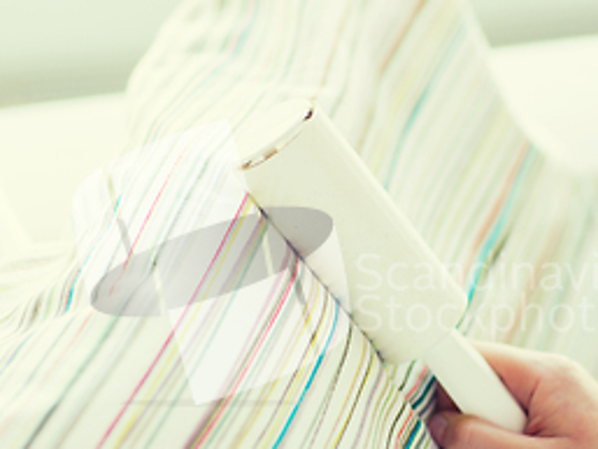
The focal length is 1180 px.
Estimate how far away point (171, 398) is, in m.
0.57
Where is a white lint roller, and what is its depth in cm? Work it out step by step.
Location: (368, 254)
Endpoints: (259, 117), (515, 431)
Apparent span = sqrt((515 - 259)**2 + (431 - 117)**2) = 405 px
True span ~ 21.0 cm
Distance from the camera = focal length * true span / apparent span = 1180 * 21.0 / 405 = 61.2 cm
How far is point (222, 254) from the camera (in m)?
0.59
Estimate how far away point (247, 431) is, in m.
0.58
